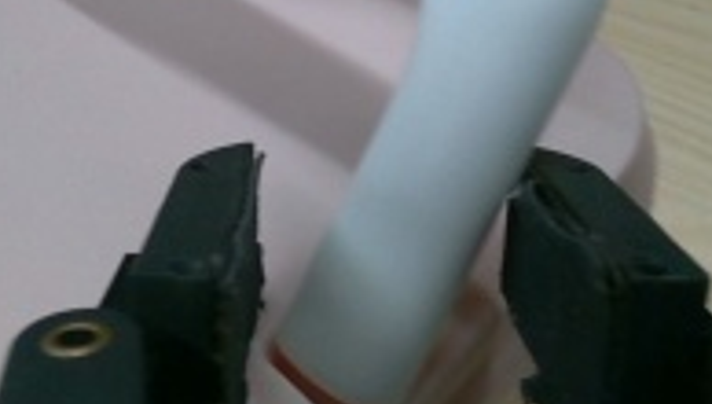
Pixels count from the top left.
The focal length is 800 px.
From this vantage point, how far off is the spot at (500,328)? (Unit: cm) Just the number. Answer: 11.5
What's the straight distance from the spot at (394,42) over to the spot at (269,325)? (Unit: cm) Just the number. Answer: 7.5
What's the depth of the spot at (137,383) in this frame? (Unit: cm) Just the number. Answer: 6.3
